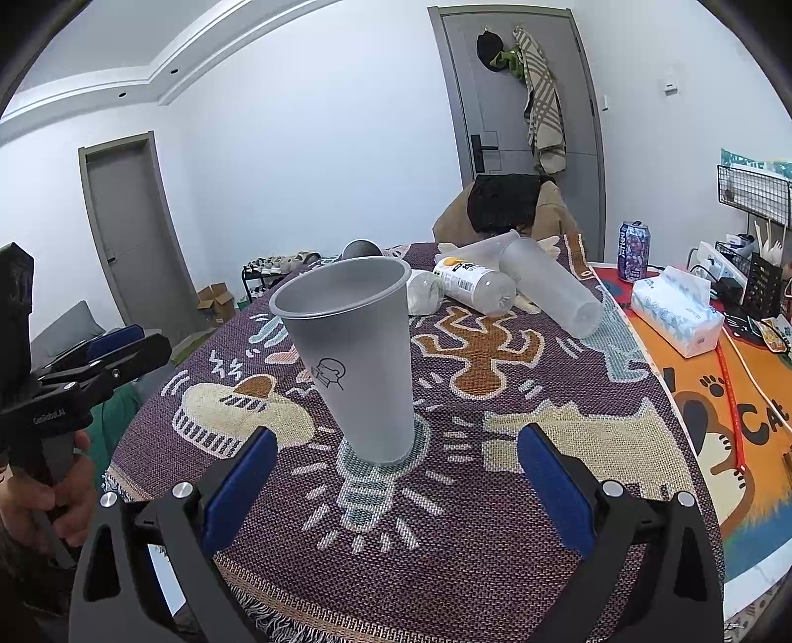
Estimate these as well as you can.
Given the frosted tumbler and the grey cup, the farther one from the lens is the frosted tumbler.
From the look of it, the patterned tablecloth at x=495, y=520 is 175mm from the camera.
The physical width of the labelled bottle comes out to 59mm.
